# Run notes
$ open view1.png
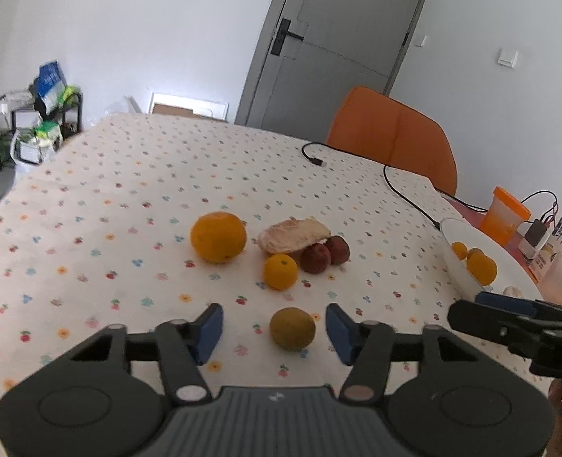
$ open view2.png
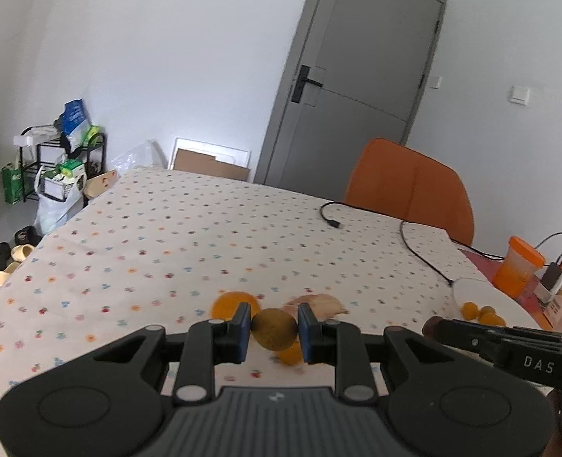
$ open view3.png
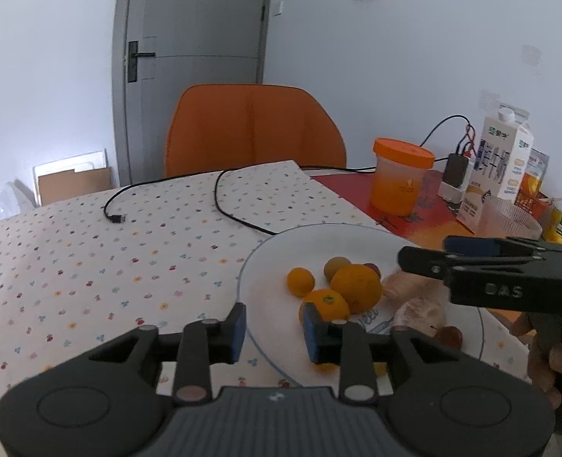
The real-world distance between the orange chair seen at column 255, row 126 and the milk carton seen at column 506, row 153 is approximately 57.9 cm.
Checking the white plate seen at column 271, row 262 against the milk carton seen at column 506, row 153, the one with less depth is the white plate.
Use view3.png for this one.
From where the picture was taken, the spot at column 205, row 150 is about 61.8 cm away.
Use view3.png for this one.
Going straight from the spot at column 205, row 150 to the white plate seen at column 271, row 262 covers 45.4 cm.
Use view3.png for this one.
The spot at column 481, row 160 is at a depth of 38.1 cm.
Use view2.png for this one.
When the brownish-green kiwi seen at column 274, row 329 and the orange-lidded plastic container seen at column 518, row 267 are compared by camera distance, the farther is the orange-lidded plastic container.
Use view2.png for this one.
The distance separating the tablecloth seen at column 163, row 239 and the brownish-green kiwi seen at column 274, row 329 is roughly 21.8 cm.
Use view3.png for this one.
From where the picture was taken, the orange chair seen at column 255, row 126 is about 71.1 cm away.
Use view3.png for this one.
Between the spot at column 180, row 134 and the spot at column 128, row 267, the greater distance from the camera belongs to the spot at column 180, row 134.
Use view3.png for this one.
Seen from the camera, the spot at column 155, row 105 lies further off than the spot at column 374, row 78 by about 44.2 cm.
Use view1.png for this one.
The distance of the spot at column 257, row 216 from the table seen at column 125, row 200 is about 12.4 cm.
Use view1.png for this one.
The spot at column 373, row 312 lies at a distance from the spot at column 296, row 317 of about 8.5 cm.
